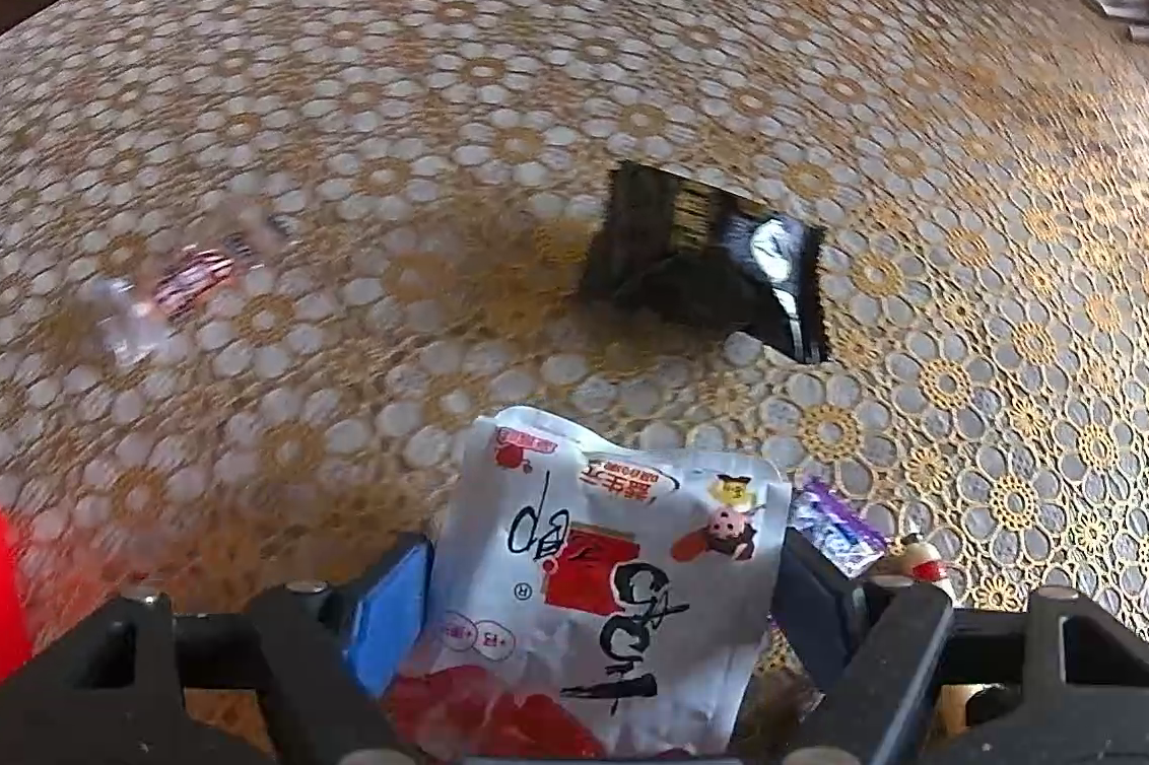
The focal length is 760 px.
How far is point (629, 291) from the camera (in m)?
0.212
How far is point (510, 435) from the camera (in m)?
0.151
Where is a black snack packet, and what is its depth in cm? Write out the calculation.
Position in the image: (711, 267)
Opposite edges: (600, 227), (821, 293)
Apparent size = √((821 − 600)² + (293 − 227)²) = 231 px
Physical size ≈ 6.8 cm
Distance from the camera = focal length × physical size / apparent size = 760 × 6.8 / 231 = 22.4 cm
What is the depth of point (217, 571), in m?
0.177
